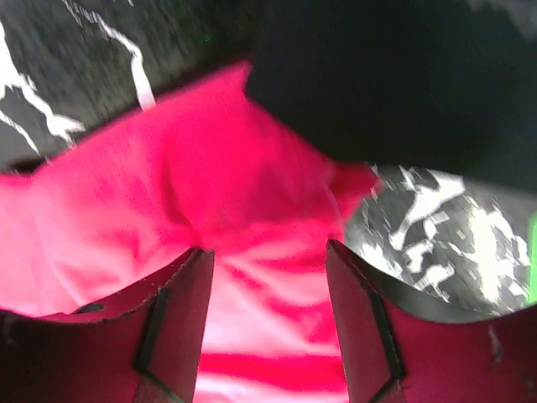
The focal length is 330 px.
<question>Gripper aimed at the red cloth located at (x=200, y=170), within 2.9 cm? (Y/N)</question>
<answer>N.</answer>
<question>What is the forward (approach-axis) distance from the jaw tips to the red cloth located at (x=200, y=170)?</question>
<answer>11 mm.</answer>
